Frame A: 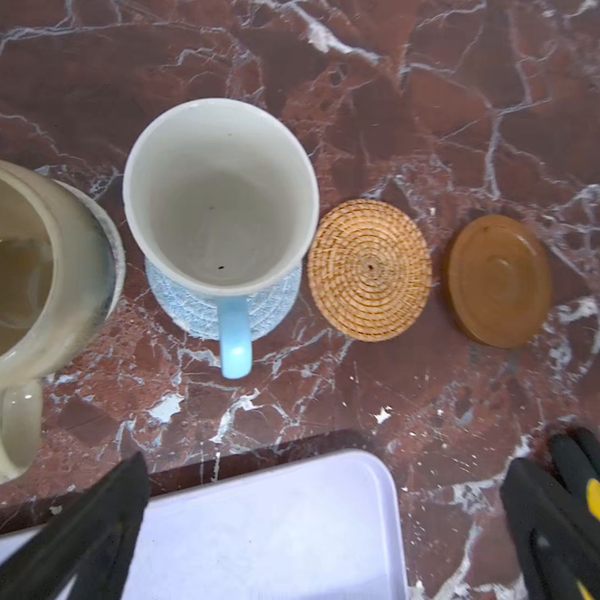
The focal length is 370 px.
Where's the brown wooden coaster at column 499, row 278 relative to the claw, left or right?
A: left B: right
B
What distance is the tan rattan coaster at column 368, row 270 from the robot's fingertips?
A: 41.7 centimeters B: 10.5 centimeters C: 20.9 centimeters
C
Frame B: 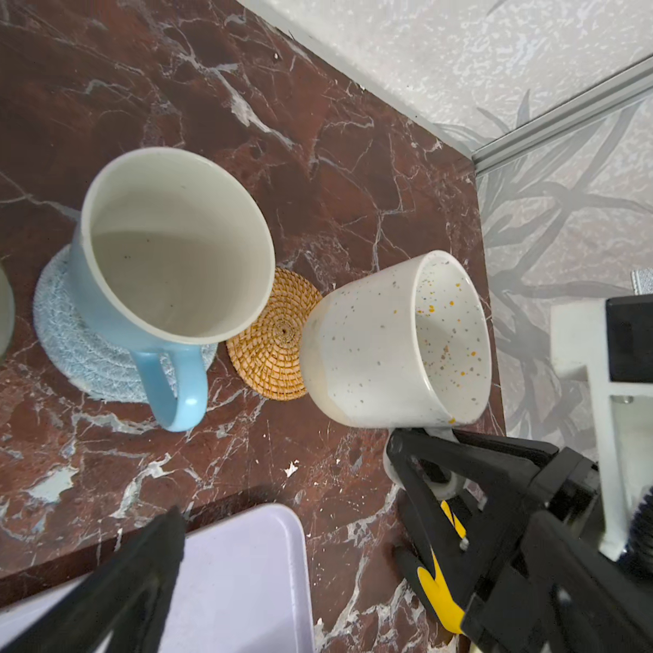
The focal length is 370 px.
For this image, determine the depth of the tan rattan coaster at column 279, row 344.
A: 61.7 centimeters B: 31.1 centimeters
B
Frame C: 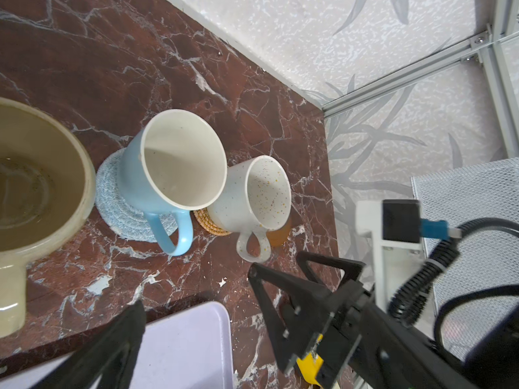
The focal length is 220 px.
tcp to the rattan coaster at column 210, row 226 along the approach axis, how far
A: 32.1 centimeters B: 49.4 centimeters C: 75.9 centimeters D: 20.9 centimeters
D
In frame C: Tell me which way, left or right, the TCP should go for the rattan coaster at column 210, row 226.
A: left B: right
A
